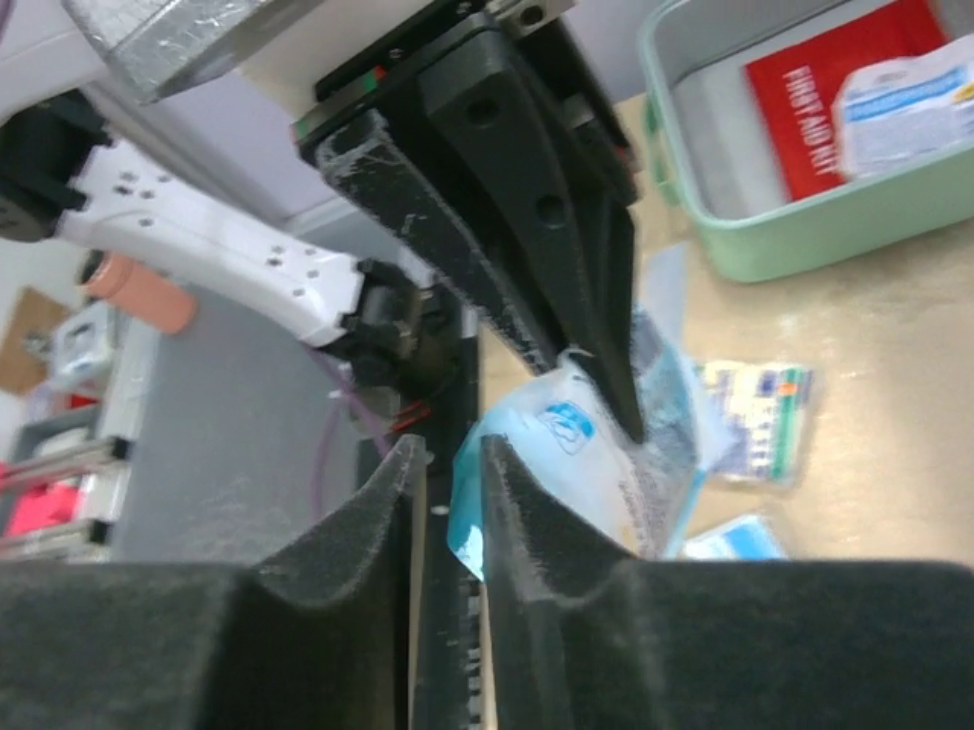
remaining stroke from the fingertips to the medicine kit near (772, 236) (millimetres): 271
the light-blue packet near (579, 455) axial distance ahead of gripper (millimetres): 14
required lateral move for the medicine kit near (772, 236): right
